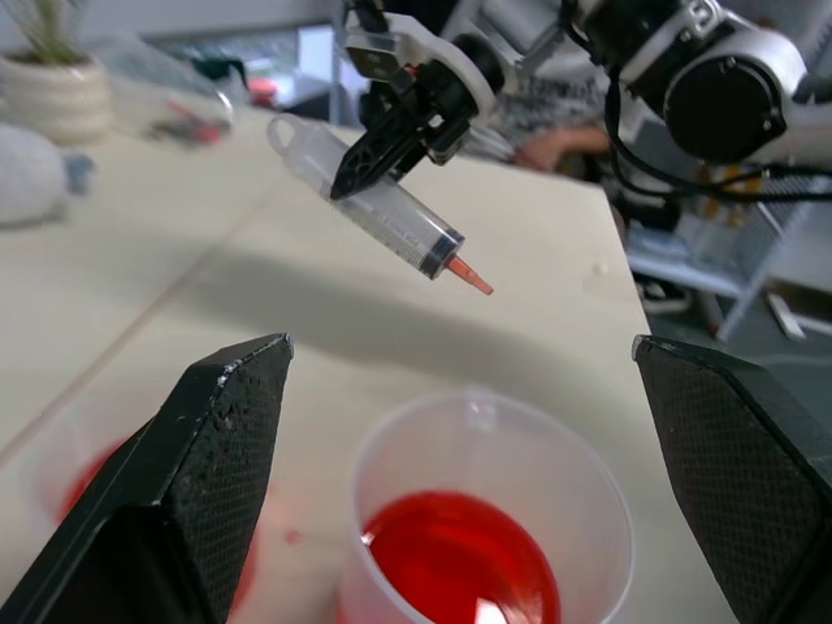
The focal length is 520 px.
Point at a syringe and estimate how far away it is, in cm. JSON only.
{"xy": [385, 211], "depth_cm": 31.3}
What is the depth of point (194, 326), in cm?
34.2
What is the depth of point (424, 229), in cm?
31.2
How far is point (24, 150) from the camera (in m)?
0.376
